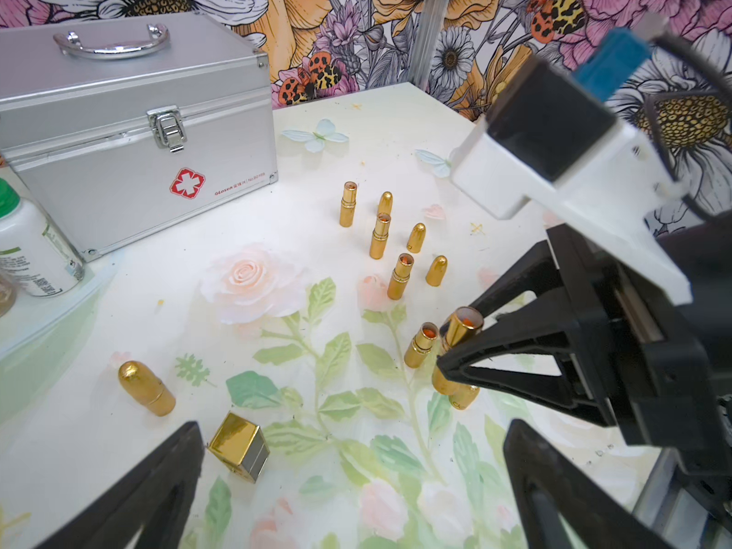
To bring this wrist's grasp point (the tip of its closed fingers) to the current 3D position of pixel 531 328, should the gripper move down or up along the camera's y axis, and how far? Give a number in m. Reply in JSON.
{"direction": "up", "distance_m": 0.026}

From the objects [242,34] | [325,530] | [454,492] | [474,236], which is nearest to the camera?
[325,530]

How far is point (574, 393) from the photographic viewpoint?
147 millimetres

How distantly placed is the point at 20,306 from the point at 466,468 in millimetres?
449

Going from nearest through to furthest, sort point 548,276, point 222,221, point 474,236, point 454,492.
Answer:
1. point 548,276
2. point 454,492
3. point 222,221
4. point 474,236

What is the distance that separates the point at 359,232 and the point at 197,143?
219 millimetres

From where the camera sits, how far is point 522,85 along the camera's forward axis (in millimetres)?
99

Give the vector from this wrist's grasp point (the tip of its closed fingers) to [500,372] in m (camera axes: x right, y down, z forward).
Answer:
(0.077, 0.003, 0.077)

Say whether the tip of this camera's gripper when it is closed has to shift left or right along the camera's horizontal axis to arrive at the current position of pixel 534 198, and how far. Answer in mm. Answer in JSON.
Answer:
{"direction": "right", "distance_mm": 64}

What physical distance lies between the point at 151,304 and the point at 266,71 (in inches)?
10.85

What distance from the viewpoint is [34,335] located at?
28.4 cm

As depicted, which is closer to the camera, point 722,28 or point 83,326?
point 83,326

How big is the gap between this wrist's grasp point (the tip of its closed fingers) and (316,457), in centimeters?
19.4

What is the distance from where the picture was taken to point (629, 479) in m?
0.288

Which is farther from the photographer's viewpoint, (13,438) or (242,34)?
(242,34)

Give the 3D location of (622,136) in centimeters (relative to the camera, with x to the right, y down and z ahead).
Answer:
(7.9, -4.0, 9.6)

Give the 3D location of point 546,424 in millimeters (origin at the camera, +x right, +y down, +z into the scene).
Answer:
(173, 135, 305)

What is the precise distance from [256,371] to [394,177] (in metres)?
0.361

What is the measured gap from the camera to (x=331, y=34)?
24.05 inches

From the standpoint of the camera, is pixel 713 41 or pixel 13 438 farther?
pixel 713 41

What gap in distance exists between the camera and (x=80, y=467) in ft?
0.766

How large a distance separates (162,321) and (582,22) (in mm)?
757

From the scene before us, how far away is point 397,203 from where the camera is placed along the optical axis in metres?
0.478

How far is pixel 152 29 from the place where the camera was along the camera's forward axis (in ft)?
1.027

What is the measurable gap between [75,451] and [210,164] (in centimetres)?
29.0

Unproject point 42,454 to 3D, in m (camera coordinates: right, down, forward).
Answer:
(-0.250, 0.130, 0.234)

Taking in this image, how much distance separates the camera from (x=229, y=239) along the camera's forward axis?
387mm
